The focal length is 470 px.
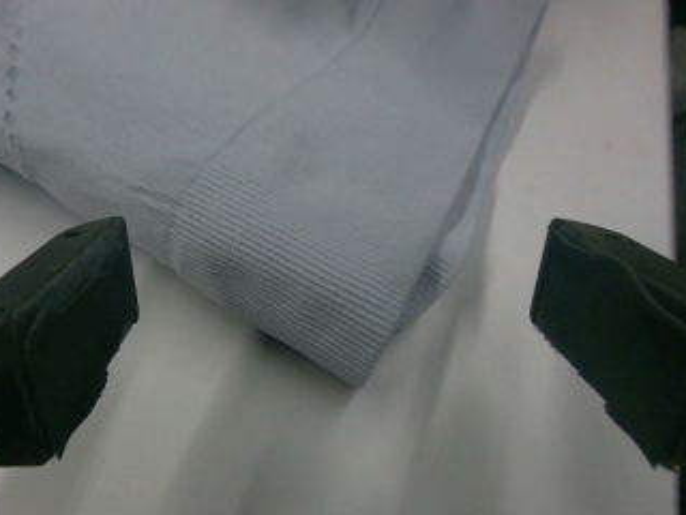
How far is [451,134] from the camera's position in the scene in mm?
158

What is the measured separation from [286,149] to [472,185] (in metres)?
0.063

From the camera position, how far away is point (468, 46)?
0.592ft

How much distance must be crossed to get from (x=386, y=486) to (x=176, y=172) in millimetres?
91

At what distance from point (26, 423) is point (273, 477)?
6.1 centimetres

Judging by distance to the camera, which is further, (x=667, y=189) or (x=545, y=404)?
(x=667, y=189)

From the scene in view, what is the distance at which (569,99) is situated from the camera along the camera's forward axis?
187mm

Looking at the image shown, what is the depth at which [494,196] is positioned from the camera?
0.518 ft

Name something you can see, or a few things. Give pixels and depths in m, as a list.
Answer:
- garment (299, 181): 0.121 m

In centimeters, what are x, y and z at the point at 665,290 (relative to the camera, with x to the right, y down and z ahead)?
(4.7, 0.5, 7.2)

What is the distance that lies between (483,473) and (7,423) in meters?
0.097

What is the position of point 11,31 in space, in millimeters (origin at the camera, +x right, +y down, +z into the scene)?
(-98, -67, 129)

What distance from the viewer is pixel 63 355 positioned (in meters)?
0.067

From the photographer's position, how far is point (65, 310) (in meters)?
0.069

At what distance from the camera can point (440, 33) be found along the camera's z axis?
0.596 feet

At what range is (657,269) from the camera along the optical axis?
7.8 cm

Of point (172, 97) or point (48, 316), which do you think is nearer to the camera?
point (48, 316)

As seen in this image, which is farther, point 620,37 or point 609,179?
point 620,37
